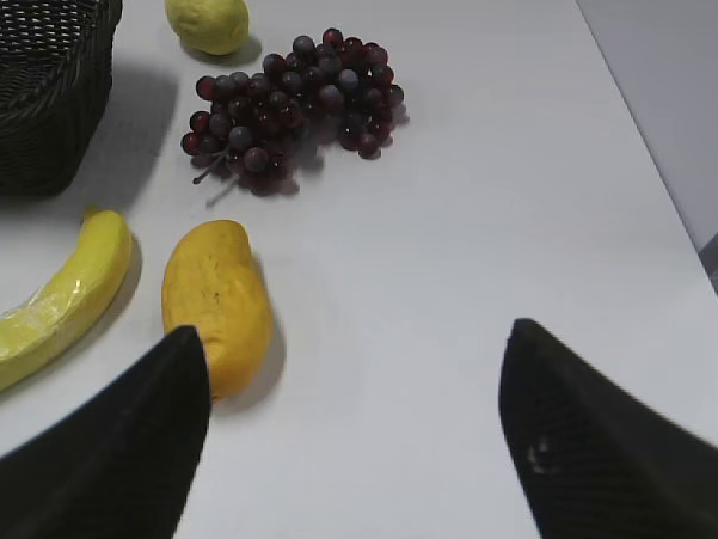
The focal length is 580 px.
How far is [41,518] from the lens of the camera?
0.206 feet

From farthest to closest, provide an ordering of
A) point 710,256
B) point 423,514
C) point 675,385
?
point 710,256 → point 675,385 → point 423,514

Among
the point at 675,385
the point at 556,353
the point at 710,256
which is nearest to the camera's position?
the point at 556,353

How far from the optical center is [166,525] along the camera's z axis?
9.9cm

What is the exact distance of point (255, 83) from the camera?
422 mm

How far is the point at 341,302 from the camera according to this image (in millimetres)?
388

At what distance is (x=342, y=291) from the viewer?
1.289 feet

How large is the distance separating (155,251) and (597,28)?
0.478m

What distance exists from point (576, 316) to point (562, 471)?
0.320 metres

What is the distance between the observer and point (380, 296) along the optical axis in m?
0.392

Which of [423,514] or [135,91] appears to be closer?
[423,514]

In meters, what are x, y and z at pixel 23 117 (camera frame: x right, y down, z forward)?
(-0.193, -0.087, 0.339)

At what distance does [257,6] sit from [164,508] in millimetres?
563

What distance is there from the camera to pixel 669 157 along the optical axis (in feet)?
1.557

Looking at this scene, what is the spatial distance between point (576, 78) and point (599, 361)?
0.951 ft

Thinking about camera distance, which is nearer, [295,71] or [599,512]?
[599,512]

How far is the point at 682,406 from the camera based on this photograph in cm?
36.3

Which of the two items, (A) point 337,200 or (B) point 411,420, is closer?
(B) point 411,420

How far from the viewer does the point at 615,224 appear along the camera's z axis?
0.442 meters

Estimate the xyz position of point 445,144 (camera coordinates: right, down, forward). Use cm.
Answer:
(7.1, -10.3, 47.8)

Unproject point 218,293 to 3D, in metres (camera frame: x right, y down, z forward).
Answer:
(-0.079, 0.013, 0.330)

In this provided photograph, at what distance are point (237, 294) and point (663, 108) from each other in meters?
0.385

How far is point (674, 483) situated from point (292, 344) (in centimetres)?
31.1
